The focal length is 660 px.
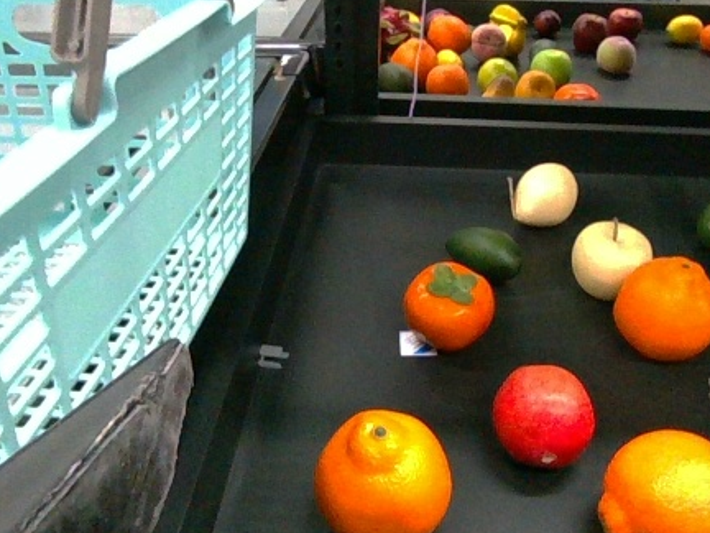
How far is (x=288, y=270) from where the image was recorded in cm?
75.8

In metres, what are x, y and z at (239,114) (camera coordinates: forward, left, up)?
(0.464, 0.082, 0.108)

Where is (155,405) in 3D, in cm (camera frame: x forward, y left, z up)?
(9.0, 2.7, -1.8)

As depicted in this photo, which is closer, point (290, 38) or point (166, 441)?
point (166, 441)

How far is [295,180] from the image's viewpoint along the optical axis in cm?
79.4

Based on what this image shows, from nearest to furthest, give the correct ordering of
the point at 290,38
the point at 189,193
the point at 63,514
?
1. the point at 63,514
2. the point at 189,193
3. the point at 290,38

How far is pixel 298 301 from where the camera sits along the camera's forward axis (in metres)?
0.715

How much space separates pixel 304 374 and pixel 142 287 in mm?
285

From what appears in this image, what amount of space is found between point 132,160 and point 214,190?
141 millimetres

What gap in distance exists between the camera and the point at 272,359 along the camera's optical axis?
0.641 m

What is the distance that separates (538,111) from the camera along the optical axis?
1.021 metres

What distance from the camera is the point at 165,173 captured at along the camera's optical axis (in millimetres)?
363

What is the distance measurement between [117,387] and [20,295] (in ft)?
0.701

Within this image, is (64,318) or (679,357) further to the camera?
(679,357)

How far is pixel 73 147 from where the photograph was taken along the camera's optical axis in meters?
0.257

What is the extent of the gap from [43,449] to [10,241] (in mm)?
173

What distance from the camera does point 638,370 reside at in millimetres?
619

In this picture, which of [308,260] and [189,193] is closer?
[189,193]

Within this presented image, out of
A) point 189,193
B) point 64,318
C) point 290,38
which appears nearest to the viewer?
point 64,318

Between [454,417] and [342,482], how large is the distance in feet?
0.514

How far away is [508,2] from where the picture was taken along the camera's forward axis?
1632mm

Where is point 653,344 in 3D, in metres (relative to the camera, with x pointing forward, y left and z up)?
(0.609, -0.282, -0.074)

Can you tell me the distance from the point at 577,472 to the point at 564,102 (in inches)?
26.52
